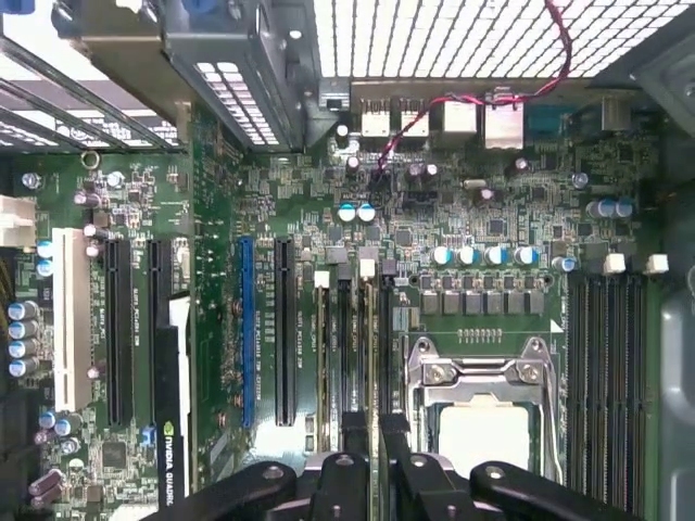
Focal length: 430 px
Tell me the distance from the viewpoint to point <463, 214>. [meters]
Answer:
Roughly 0.212 meters
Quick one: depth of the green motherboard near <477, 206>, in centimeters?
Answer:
Roughly 21.2 centimeters
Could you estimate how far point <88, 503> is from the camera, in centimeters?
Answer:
Roughly 21.3 centimeters
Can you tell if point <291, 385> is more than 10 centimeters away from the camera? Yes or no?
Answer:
Yes
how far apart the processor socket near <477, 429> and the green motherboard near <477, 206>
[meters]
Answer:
Roughly 0.108 meters
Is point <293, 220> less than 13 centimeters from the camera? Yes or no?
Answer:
No
